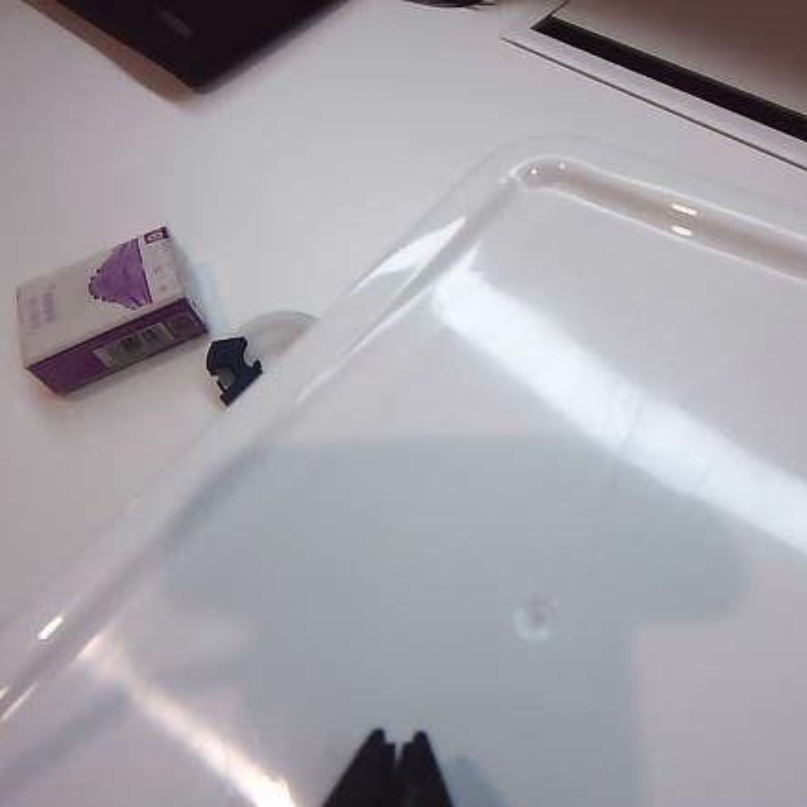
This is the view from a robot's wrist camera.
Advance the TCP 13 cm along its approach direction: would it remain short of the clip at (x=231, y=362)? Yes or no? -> Yes.
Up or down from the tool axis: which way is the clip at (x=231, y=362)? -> down
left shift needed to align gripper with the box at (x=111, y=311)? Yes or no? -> Yes.
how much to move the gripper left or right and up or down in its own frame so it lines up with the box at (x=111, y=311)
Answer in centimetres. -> 15.4 to the left, 5.9 down
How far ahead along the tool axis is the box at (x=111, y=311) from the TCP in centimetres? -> 27.1
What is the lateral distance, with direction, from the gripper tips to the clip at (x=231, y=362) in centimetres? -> 9.8 to the left
